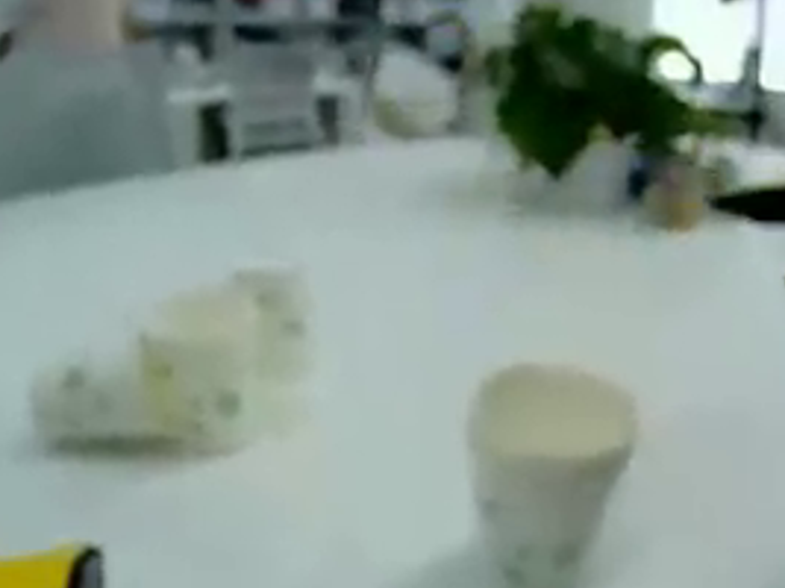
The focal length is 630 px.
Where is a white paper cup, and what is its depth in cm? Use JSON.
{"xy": [551, 427], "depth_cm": 24.1}
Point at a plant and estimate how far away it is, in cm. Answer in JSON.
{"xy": [571, 77], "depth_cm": 78.3}
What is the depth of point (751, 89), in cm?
209.4
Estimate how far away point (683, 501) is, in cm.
33.0
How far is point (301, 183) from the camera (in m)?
1.044
